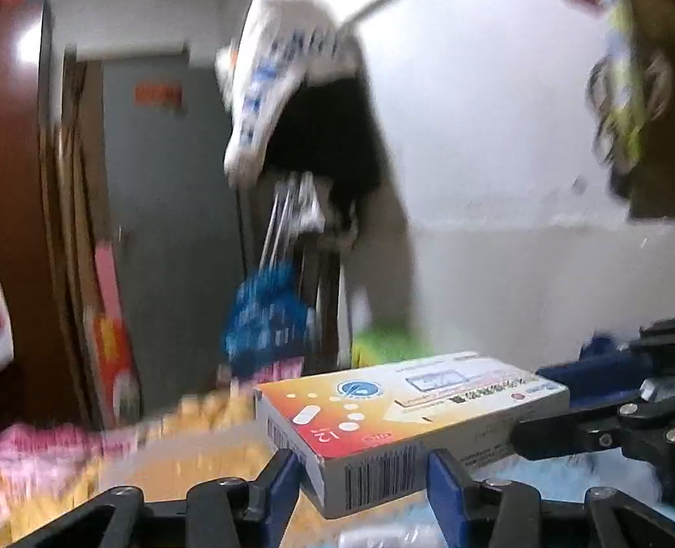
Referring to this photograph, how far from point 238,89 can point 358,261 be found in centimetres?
68.8

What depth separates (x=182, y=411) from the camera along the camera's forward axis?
3.776ft

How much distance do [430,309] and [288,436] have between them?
1.18 meters

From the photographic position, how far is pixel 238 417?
110.9 cm

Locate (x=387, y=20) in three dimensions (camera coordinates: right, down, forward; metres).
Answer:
(0.135, -0.767, 1.287)

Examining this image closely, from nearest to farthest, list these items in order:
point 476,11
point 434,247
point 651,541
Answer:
1. point 651,541
2. point 476,11
3. point 434,247

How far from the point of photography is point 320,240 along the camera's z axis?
1555mm

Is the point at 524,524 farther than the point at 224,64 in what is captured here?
No

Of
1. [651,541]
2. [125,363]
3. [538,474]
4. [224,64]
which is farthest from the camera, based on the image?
[125,363]

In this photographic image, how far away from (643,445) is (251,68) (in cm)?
126.2

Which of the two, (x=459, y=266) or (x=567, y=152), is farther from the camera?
(x=459, y=266)

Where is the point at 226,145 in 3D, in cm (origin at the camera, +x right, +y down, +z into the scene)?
(-62.8, -74.6, 262.4)

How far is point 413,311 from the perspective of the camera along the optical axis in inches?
53.86

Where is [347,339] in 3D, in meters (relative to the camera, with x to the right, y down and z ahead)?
(0.035, 0.238, 1.732)

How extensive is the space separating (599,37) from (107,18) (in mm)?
2745

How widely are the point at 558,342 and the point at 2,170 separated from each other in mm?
2279

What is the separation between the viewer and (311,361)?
1.32m

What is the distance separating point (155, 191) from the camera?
2439 millimetres

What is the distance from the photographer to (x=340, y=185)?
4.553 feet

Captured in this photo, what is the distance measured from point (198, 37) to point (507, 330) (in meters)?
2.60

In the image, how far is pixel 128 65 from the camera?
7.540 feet

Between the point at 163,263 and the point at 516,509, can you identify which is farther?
the point at 163,263

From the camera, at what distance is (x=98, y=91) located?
7.455 ft
